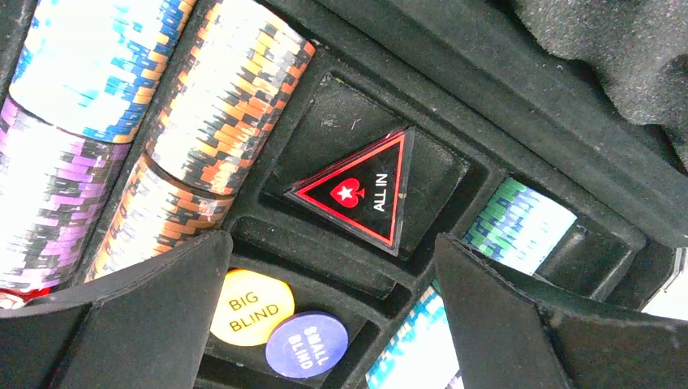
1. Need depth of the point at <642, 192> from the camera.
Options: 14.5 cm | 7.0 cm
14.5 cm
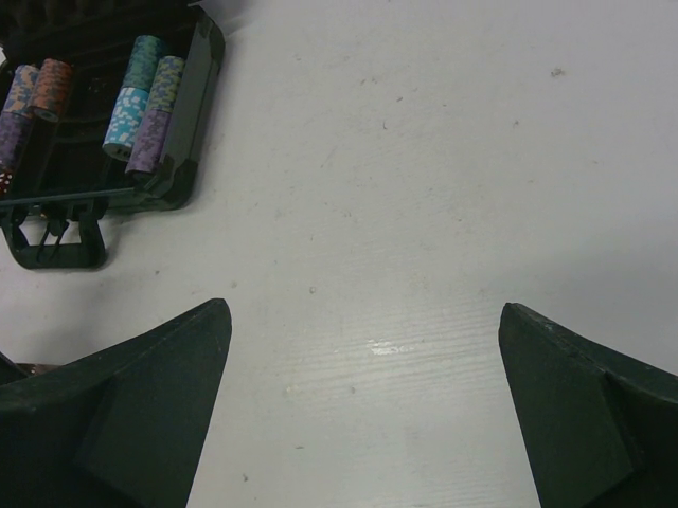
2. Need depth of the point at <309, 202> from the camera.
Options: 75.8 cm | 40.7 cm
40.7 cm
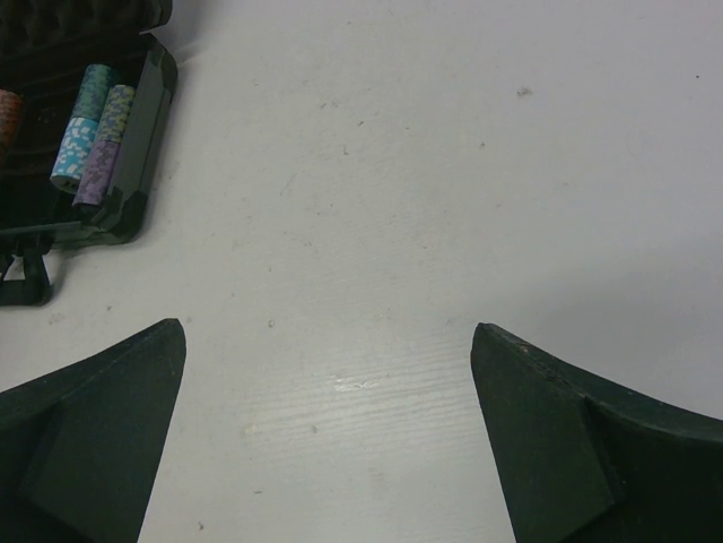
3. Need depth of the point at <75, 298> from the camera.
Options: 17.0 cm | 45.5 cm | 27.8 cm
45.5 cm
